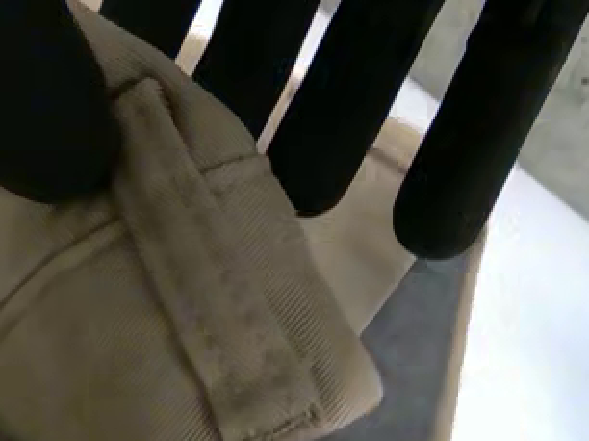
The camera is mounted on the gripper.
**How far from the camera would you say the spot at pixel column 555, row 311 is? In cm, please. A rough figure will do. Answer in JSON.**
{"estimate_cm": 40}

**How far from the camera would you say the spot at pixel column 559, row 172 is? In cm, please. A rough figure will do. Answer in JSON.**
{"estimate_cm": 61}

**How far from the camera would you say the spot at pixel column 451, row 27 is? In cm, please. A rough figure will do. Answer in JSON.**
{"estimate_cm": 62}

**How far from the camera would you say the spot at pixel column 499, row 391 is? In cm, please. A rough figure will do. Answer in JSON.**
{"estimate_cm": 30}

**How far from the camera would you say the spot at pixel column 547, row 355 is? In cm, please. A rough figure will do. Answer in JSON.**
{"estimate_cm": 35}

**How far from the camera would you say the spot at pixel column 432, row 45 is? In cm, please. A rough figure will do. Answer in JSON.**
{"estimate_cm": 63}

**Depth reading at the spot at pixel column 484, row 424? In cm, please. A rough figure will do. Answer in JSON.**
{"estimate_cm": 27}

